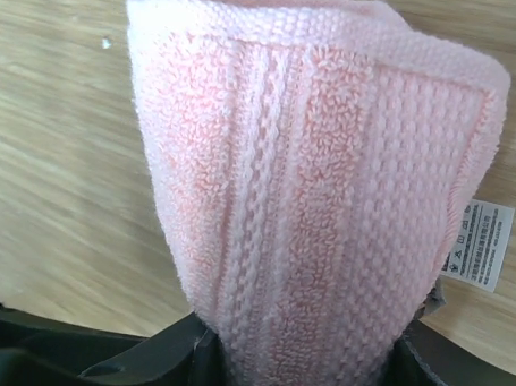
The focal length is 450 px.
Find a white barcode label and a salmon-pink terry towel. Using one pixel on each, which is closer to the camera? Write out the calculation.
White barcode label: at (475, 259), depth ~ 15.3 cm
Salmon-pink terry towel: at (321, 136), depth ~ 7.7 cm
Compare the depths: 7.7 < 15.3
Closer to the camera: salmon-pink terry towel
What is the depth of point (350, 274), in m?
0.086
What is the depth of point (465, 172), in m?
0.091
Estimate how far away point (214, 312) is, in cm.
9.5
